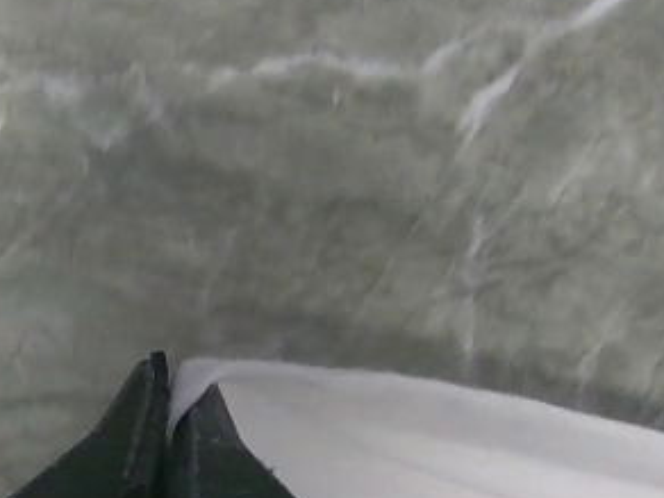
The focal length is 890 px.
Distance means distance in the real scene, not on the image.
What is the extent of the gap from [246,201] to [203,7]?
0.146 ft

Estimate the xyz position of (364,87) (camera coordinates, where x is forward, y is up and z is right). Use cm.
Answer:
(21.4, 3.8, 0.7)

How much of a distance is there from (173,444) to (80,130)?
105 mm

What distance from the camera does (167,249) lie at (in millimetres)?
202

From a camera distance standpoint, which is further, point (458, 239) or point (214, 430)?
point (458, 239)

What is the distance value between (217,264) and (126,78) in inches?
1.85

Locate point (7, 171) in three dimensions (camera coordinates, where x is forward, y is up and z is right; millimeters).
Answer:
(189, 17, -71)

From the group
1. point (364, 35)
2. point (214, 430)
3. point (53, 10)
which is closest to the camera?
point (214, 430)

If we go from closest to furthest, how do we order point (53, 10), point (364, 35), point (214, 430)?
point (214, 430), point (53, 10), point (364, 35)

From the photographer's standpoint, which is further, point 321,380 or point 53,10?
point 321,380

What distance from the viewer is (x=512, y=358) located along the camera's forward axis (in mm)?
234

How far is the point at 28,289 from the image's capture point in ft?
0.63

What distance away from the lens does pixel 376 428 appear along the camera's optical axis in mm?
230

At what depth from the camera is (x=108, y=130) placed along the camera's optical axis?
0.20 m

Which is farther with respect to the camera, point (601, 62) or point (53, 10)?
point (601, 62)

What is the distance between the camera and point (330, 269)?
8.48 inches

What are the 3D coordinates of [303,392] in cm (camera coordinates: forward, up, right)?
(22.0, -3.5, -0.7)

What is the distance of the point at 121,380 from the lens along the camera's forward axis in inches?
7.92

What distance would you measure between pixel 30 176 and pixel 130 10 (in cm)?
4.3

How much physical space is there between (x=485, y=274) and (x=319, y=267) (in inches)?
1.72

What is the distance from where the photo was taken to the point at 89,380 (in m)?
0.20

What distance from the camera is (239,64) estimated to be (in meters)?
0.20

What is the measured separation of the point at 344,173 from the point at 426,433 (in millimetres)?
72
